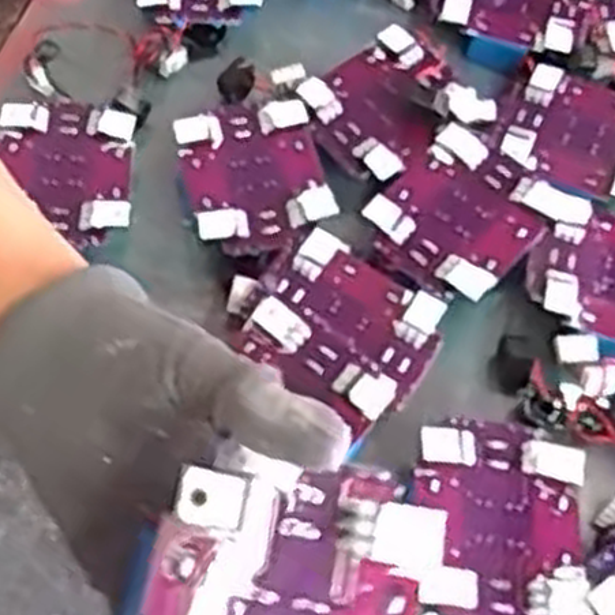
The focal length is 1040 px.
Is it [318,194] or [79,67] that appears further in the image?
[79,67]

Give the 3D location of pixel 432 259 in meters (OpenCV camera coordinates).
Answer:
(0.071, -0.029, 0.615)

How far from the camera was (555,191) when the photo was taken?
2.091ft

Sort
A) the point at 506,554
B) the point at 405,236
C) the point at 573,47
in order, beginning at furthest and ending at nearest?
the point at 573,47
the point at 405,236
the point at 506,554

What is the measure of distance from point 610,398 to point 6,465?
324 mm

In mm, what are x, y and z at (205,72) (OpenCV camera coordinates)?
(-68, -157, 682)

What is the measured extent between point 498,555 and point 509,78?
31.6cm

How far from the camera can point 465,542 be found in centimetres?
53.8

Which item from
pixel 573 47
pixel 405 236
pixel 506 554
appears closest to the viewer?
pixel 506 554

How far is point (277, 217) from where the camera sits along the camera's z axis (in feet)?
2.01

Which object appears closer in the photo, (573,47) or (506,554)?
(506,554)

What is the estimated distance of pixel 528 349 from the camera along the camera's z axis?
604 mm

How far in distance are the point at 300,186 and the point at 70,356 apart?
0.31 metres

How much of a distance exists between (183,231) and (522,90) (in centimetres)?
24.1

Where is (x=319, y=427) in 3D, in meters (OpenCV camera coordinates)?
(0.003, 0.034, 0.307)

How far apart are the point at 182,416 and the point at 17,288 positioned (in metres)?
0.08

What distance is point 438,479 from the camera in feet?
1.80

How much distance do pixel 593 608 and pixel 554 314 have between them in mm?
155

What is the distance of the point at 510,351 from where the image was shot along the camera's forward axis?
606 millimetres

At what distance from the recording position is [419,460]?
555 millimetres

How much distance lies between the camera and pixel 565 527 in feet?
1.80

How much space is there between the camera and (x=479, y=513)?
1.788ft

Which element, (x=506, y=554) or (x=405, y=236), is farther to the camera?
(x=405, y=236)
